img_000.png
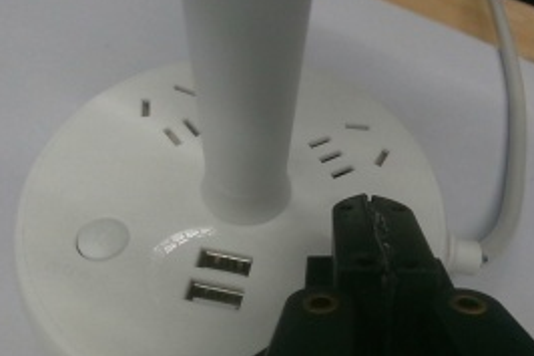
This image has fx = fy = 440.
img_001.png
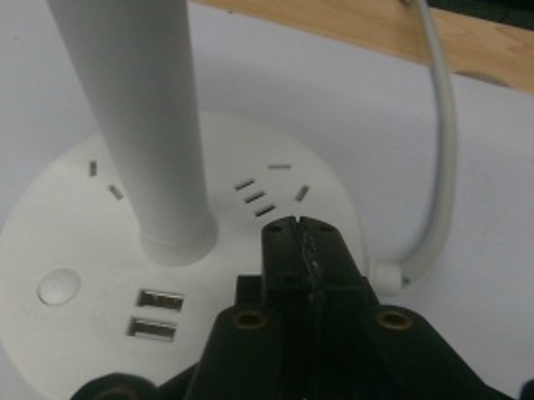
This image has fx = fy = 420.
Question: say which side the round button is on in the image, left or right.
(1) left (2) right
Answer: 1

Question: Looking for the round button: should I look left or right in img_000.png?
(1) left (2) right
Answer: 1

